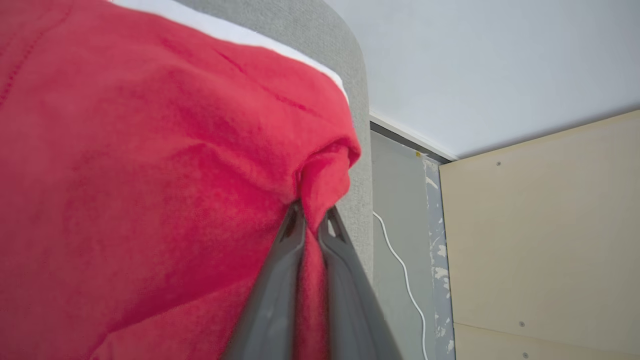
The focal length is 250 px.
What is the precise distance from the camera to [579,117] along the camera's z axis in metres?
0.599

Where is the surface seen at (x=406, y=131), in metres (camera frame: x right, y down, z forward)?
(0.273, -0.205, 0.759)

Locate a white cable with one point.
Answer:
[407, 281]

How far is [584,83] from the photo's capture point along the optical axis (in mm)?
502

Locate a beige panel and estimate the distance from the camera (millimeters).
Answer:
[540,240], 623 millimeters

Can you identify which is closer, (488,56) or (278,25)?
(278,25)

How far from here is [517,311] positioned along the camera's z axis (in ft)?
2.124

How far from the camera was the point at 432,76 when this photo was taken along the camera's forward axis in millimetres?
537

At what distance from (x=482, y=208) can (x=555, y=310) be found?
0.324 m

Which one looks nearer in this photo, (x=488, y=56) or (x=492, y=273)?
(x=488, y=56)

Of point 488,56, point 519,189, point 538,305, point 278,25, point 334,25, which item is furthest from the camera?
point 519,189

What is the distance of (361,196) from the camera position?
0.241 metres

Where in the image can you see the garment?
(150, 189)

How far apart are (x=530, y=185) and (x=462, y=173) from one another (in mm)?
213

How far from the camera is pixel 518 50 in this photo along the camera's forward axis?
17.83 inches

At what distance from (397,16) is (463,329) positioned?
0.887 metres

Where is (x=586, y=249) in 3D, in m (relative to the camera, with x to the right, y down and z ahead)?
(0.636, 0.128, 0.541)

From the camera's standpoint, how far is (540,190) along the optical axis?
2.089 feet

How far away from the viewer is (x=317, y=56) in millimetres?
234

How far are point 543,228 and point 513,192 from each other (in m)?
0.127
